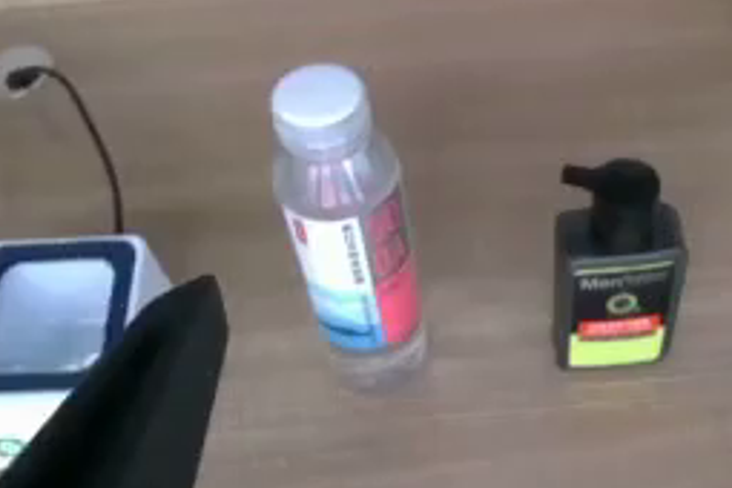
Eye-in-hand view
the bottle near (340,196) distance to camera:
408 mm
object width the bottle near (340,196):
53 mm
